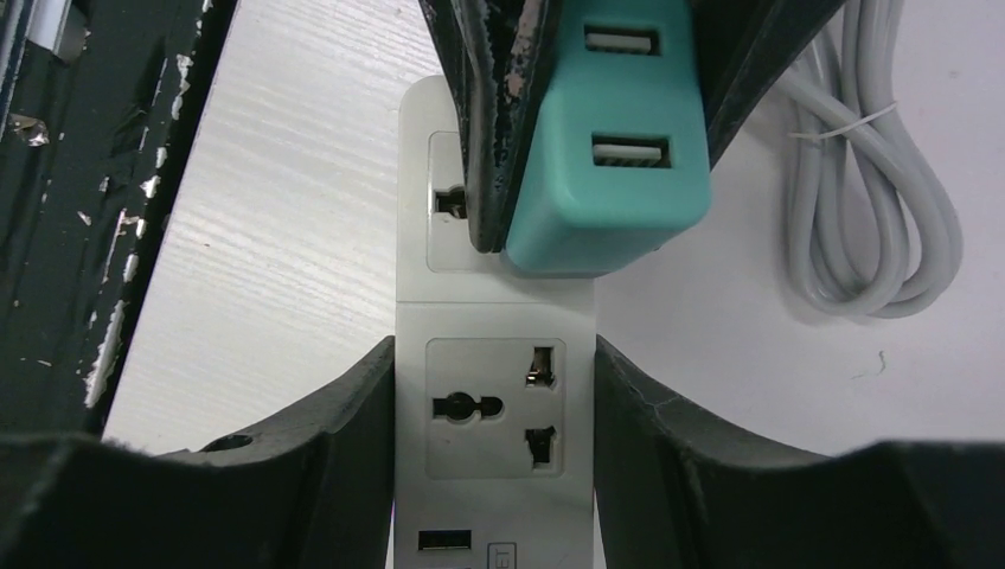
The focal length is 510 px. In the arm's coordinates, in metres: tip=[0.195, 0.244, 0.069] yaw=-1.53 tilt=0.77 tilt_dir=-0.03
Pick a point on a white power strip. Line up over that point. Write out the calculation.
White power strip: at (493, 331)
Spot straight below the gripper: (494, 343)
Offset right in the picture ≈ -0.002 m
Offset up in the picture ≈ 0.009 m
Picture right, in the arm's axes = (cos(yaw), sin(yaw)) = (cos(-1.53), sin(-1.53)) = (0.041, -0.999)
Picture up, in the arm's axes = (-sin(yaw), cos(yaw)) = (0.999, 0.041)
Move = offset right * picture right + offset up * picture up = -0.002 * (0.041, -0.999) + 0.009 * (0.999, 0.041) = (0.009, 0.002) m
Target = tip + move = (0.195, 0.244) + (0.009, 0.002) = (0.204, 0.246) m
Length of the move = sqrt(0.009^2 + 0.002^2) = 0.009 m
Lined up already (within 0.02 m)? 0.009 < 0.02, so yes
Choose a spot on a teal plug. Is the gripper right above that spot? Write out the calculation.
Teal plug: at (615, 190)
Spot straight below the gripper: (494, 343)
Offset right in the picture ≈ 0.013 m
Offset up in the picture ≈ 0.040 m
Picture right, in the arm's axes = (cos(yaw), sin(yaw)) = (cos(-1.53), sin(-1.53)) = (0.041, -0.999)
Picture up, in the arm's axes = (-sin(yaw), cos(yaw)) = (0.999, 0.041)
Move = offset right * picture right + offset up * picture up = 0.013 * (0.041, -0.999) + 0.040 * (0.999, 0.041) = (0.040, -0.011) m
Target = tip + move = (0.195, 0.244) + (0.040, -0.011) = (0.235, 0.233) m
Length of the move = sqrt(0.040^2 + (-0.011)^2) = 0.041 m
Lined up (within 0.02 m)? 0.041 >= 0.02, so no
